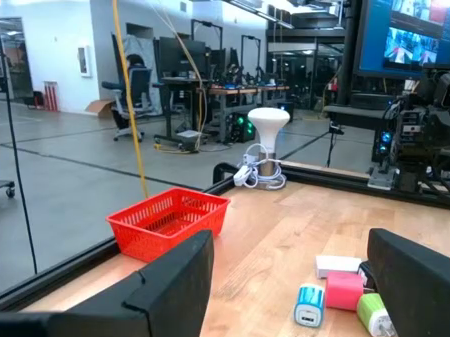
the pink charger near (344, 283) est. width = 4.1 cm
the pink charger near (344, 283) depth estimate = 37.2 cm
